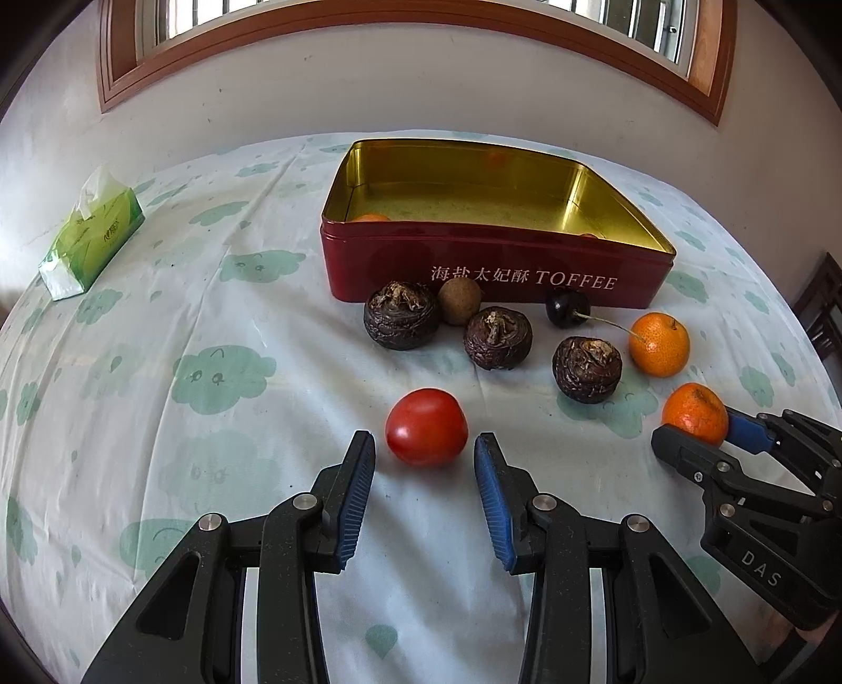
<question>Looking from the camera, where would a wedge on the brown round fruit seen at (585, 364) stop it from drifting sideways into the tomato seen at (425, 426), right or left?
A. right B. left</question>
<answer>B. left</answer>
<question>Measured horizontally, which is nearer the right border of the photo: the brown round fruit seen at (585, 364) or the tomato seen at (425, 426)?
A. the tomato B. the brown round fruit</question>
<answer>B. the brown round fruit</answer>
